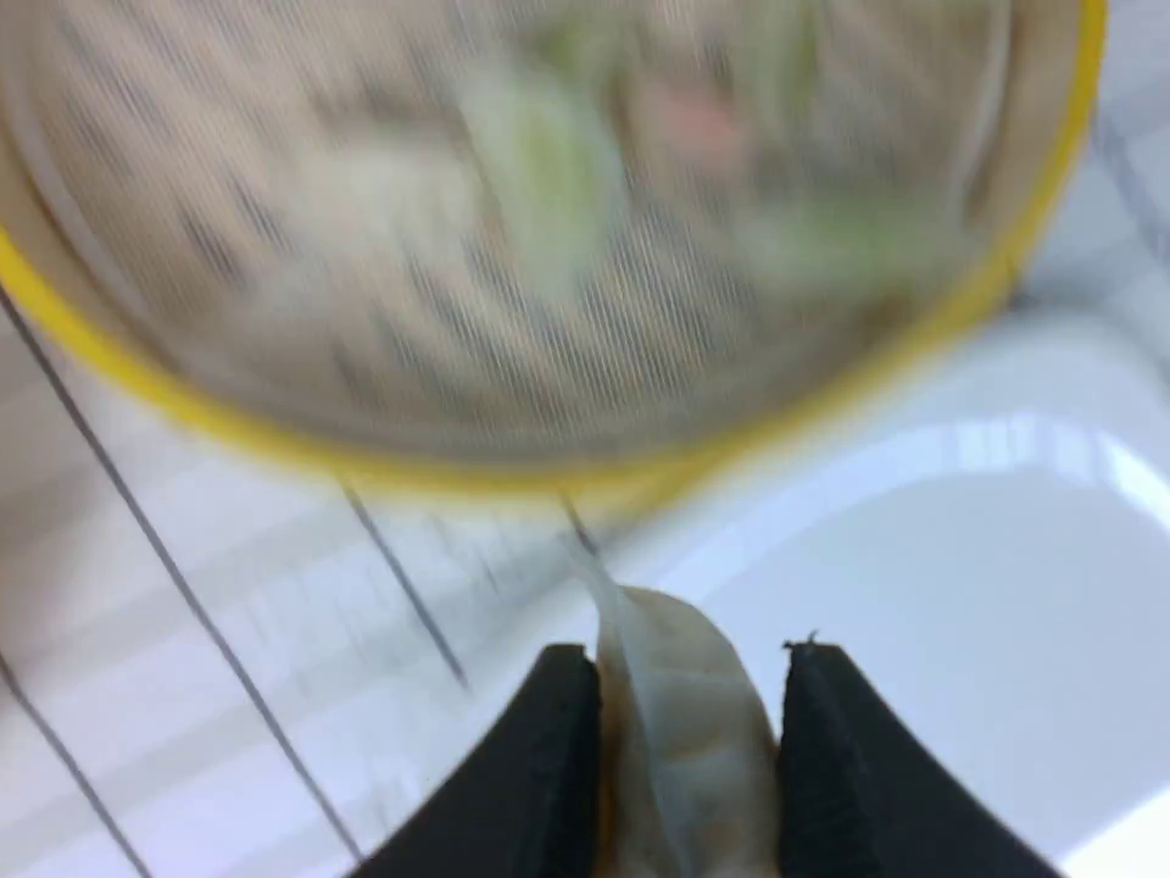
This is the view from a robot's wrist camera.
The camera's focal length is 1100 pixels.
Operator: need width of the pale green dumpling at pixel (541, 135)
(1) 0.056 m
(2) 0.031 m
(3) 0.101 m
(4) 0.017 m
Robot: 2
Operator: Length of the pale green dumpling at pixel (541, 135) (longest side)?
(1) 0.047 m
(2) 0.079 m
(3) 0.227 m
(4) 0.134 m
Robot: 1
Operator: How far is the pale green dumpling at pixel (541, 135) from me, looking through this camera?
(1) 0.379 m
(2) 0.241 m
Robot: 2
